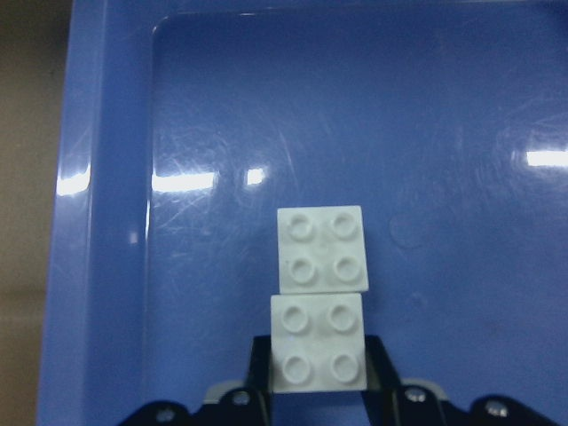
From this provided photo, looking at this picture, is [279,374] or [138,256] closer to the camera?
[279,374]

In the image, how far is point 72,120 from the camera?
160 millimetres

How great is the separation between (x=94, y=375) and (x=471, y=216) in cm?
15.8

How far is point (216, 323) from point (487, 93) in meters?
0.16

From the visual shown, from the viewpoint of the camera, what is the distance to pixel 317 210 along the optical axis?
6.15 inches

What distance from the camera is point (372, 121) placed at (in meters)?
0.19

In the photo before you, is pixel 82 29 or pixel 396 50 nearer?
pixel 82 29

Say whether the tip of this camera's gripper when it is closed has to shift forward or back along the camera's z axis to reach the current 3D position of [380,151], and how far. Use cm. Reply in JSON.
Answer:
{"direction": "forward", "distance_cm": 2.4}

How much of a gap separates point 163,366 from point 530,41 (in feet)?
0.73

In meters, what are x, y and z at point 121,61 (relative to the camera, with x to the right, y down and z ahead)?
(-0.072, -0.067, 0.181)

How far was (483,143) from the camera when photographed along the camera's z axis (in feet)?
0.61

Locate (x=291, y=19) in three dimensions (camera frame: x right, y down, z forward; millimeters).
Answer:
(3, -95, 203)

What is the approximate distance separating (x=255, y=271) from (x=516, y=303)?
0.349 feet

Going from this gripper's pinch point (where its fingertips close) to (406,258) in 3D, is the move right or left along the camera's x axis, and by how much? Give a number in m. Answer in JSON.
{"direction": "right", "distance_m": 0.038}

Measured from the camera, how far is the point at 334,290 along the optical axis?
14.8cm

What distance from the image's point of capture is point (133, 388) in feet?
0.51

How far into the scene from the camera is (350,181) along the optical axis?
0.591 ft

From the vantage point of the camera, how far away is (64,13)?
0.20 m

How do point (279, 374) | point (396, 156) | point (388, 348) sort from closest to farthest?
1. point (279, 374)
2. point (388, 348)
3. point (396, 156)

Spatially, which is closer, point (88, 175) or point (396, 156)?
point (88, 175)

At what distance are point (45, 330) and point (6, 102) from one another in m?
0.12

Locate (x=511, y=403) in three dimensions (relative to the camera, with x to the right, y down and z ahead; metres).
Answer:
(0.057, 0.048, 0.104)

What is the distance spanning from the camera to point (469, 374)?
159 mm

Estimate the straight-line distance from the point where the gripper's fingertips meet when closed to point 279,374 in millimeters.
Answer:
25

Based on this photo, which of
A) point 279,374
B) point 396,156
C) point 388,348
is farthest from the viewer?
point 396,156

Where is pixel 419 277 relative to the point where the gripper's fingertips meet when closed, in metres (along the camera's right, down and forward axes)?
(0.043, -0.031, 0.009)

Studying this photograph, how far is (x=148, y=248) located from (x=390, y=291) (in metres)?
0.10
